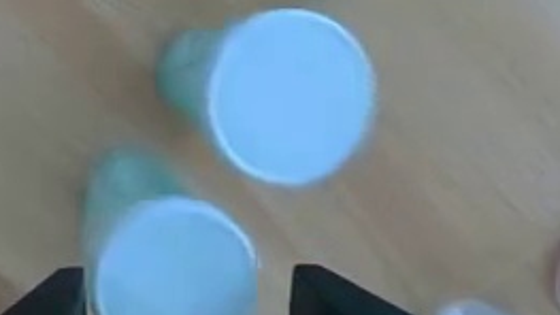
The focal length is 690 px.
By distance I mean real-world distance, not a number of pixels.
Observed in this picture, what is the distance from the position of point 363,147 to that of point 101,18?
72mm

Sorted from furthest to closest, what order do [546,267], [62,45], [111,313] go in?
1. [546,267]
2. [62,45]
3. [111,313]

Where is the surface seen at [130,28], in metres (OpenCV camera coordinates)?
(-0.034, -0.030, 0.156)

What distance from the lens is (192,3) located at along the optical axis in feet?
0.524

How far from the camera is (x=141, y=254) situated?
3.99 inches

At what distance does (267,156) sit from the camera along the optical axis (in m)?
0.106

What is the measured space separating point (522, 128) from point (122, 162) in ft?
0.344

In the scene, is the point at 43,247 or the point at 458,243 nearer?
the point at 43,247

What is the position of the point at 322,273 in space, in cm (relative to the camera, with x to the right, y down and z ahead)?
(0.6, 1.7, 10.5)

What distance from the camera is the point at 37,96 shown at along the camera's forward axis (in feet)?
0.496

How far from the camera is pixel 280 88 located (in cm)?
10.5

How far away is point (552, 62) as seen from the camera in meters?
0.193

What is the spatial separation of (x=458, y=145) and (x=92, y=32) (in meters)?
0.097

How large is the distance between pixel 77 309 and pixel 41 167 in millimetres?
76

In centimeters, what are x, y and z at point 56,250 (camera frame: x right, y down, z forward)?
(-5.4, 2.2, 15.9)

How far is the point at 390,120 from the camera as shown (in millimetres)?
181

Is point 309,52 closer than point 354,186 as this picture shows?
Yes

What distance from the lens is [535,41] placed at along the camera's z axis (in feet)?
0.623

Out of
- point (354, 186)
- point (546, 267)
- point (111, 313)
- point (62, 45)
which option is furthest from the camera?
point (546, 267)

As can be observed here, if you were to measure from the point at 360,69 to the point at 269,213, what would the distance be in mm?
73

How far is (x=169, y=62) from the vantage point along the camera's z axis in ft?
0.512

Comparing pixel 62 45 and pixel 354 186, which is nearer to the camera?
pixel 62 45
